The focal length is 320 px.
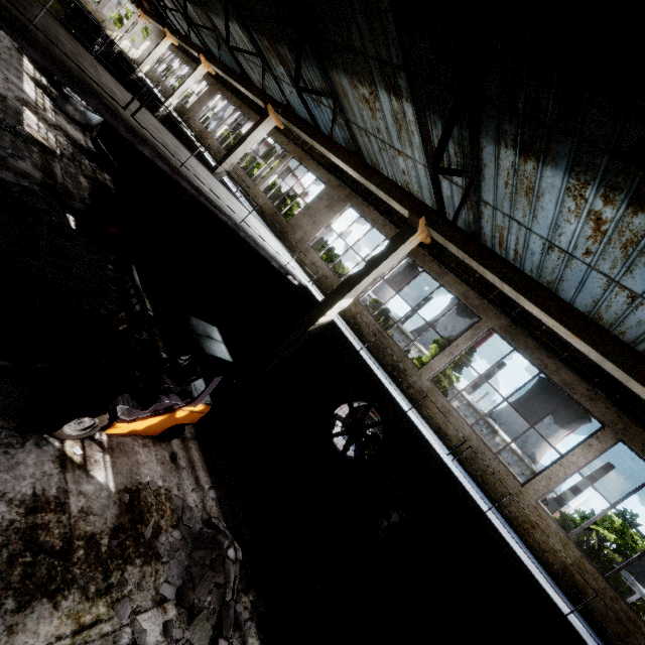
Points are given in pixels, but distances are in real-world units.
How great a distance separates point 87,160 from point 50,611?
56.5 ft

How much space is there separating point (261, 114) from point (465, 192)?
55.5ft

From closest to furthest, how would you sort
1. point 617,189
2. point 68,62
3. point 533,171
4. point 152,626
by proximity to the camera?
point 152,626, point 68,62, point 617,189, point 533,171

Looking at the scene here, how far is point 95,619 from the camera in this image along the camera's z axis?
3.97 meters

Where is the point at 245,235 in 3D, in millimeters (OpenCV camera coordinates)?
(-2002, -2264, 8375)

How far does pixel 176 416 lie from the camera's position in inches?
251

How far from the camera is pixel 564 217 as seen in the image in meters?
7.10

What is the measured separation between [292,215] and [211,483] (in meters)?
36.9

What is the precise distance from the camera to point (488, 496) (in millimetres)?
8766

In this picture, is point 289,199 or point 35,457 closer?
point 35,457

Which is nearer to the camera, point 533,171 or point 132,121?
point 132,121

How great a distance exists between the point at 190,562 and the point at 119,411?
2808 mm

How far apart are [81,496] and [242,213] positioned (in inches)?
339

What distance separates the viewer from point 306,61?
12469 mm

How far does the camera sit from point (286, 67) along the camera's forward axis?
1077 centimetres

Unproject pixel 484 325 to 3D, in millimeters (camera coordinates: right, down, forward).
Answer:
(5176, 81, 10320)

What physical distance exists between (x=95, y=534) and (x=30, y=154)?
1269cm

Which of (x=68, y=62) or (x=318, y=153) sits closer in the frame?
(x=68, y=62)

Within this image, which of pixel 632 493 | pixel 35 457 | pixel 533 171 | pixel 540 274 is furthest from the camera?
pixel 540 274

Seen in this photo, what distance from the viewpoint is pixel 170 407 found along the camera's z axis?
621cm

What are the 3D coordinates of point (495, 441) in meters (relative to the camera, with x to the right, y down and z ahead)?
(24.57, 16.98, 45.84)

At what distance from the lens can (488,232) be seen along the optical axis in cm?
1030

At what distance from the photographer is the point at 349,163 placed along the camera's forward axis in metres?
11.2
